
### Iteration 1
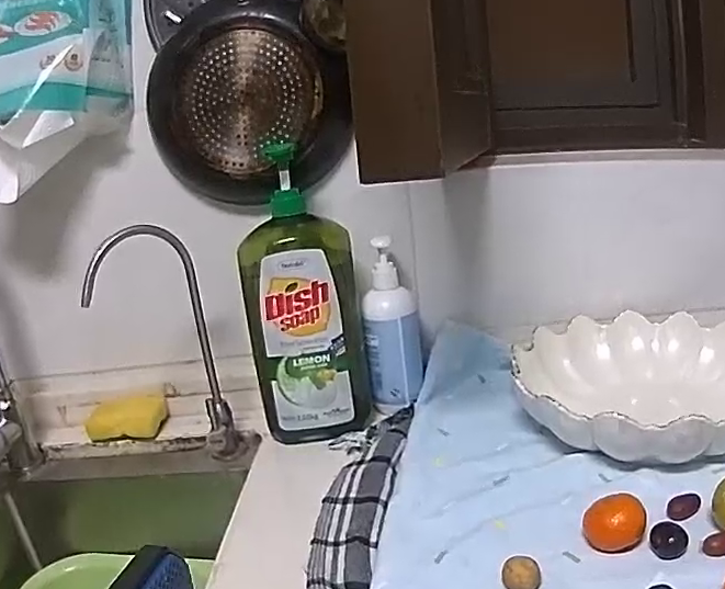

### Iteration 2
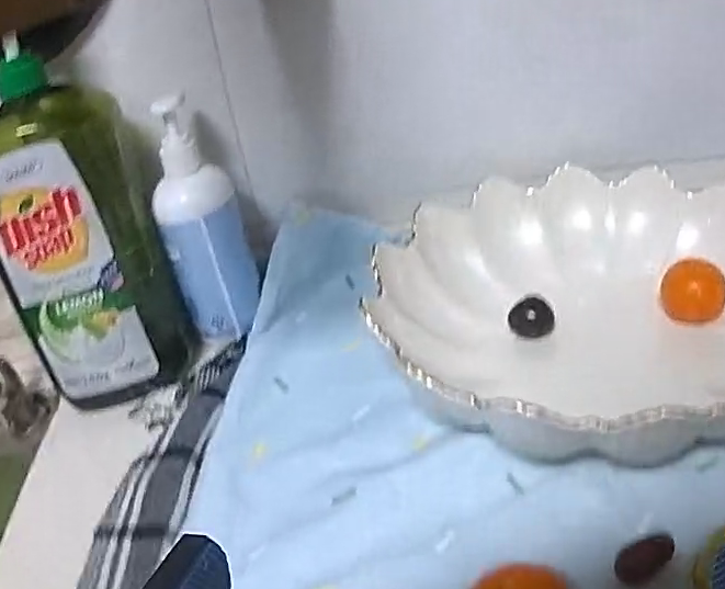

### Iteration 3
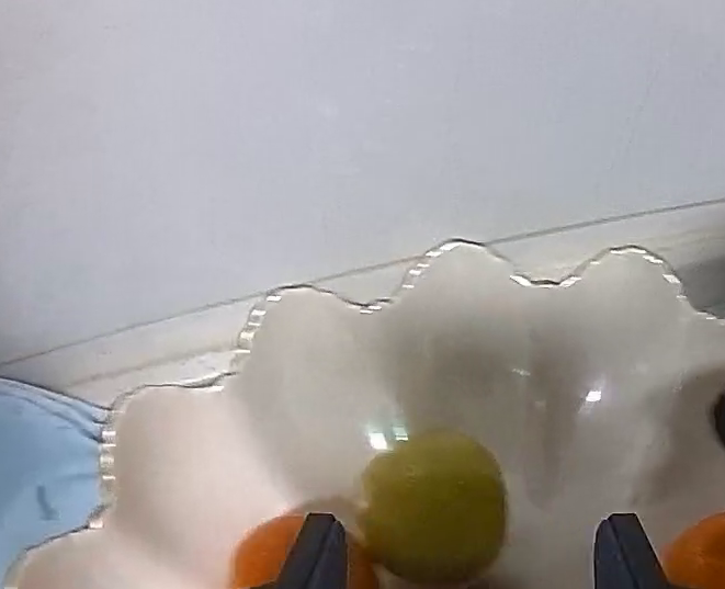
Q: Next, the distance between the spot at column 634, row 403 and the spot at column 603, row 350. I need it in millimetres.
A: roughly 21 mm
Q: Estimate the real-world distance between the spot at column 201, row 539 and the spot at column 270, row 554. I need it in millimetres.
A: roughly 33 mm
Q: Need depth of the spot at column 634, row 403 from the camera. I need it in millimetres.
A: roughly 217 mm
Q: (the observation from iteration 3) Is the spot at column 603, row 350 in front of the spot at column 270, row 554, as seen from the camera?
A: no
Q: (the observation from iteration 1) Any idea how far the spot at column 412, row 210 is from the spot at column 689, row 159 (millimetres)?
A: roughly 323 mm
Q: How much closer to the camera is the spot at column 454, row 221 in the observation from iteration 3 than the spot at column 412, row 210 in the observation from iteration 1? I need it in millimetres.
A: 486 mm
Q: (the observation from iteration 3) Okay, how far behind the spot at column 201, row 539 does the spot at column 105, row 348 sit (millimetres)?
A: roughly 43 mm
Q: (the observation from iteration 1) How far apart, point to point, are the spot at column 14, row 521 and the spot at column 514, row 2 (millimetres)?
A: roughly 892 mm
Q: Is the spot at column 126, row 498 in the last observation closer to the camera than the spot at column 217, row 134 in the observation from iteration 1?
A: yes
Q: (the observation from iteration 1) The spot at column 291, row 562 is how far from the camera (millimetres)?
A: roughly 482 mm
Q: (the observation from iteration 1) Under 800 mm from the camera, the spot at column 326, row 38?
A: yes
